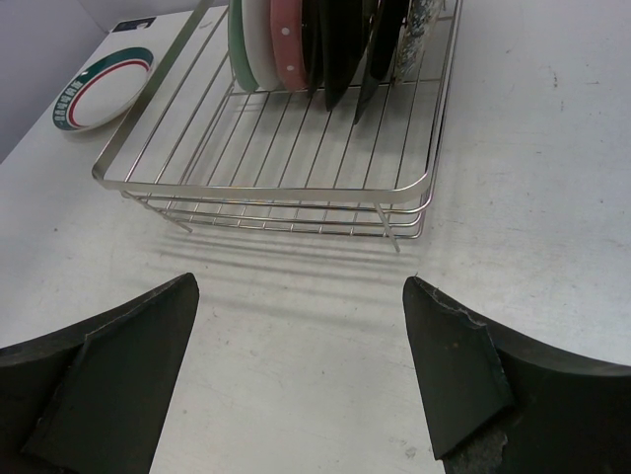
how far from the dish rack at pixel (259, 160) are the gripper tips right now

33.3 cm.

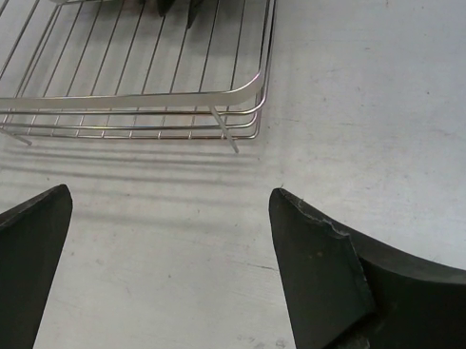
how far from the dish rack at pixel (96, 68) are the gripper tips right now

32.8 cm.

